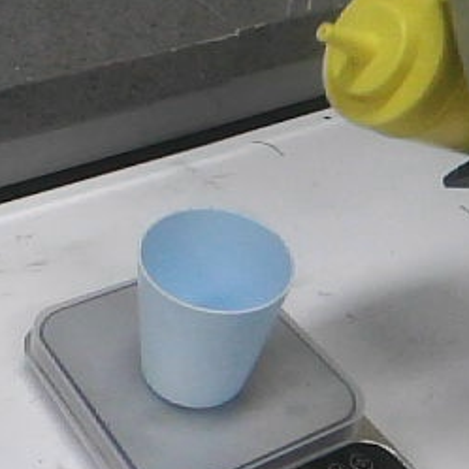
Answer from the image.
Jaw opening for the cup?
about 6.7 centimeters
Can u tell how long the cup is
about 9.9 centimeters
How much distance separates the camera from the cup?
about 47.8 centimeters
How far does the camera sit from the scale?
about 45.2 centimeters
